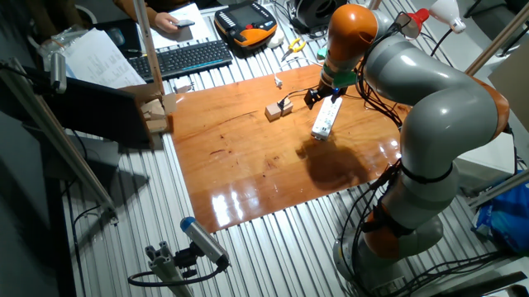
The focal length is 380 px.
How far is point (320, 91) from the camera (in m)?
1.238
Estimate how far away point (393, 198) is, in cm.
91.6
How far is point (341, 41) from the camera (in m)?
0.983
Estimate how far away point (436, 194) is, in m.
0.822
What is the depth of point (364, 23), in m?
0.948
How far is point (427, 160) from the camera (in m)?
0.740
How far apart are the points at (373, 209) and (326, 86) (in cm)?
42.9
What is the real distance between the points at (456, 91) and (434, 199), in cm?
24.5
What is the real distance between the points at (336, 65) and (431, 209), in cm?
47.3
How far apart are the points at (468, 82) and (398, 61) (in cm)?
14.7
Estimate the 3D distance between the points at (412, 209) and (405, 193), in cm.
4.0
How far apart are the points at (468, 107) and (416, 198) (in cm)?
24.6
